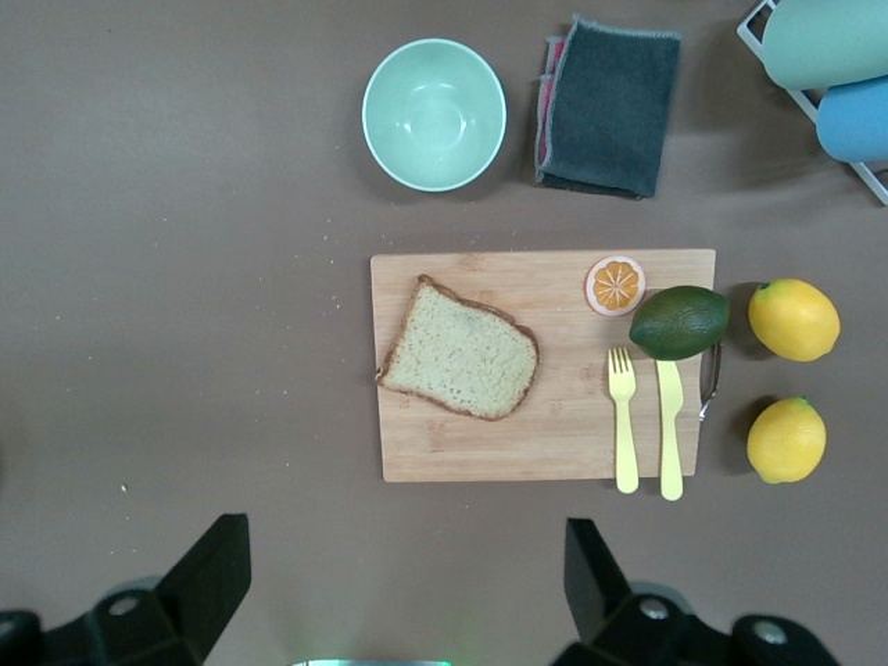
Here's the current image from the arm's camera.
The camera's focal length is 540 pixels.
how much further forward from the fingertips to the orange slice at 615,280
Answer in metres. 0.358 m.
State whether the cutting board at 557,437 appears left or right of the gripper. Right!
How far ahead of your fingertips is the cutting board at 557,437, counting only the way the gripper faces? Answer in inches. Roughly 15.2 in ahead of the tips.
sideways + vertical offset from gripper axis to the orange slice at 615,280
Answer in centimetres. It's 17.5 cm right and 7.1 cm up.
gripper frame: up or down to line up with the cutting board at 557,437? Shift down.
